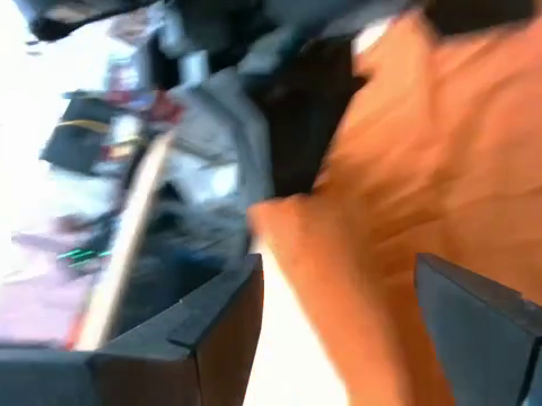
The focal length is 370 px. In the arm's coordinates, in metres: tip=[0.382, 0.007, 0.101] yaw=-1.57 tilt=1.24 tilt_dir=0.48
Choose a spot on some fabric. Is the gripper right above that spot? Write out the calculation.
Fabric: pixel (498, 159)
Spot straight below the gripper: (532, 337)
Gap right in the image: about 0.018 m, ignoring height (the point only appears left of the landing spot because of the viewpoint)
Gap up in the image: about 0.092 m
Image right, in the arm's axes = (cos(yaw), sin(yaw)) = (cos(-1.57), sin(-1.57)) = (0.001, -1.000)
Image up, in the arm's axes = (-sin(yaw), cos(yaw)) = (1.000, 0.001)
Move = gap right * image right + gap up * image up = 0.018 * (0.001, -1.000) + 0.092 * (1.000, 0.001) = (0.092, -0.018) m
Goal = tip + move = (0.382, 0.007) + (0.092, -0.018) = (0.474, -0.011) m
Distance to move = sqrt(0.092^2 + (-0.018)^2) = 0.094 m
Lined up (within 0.02 m)? 0.094 >= 0.02, so no
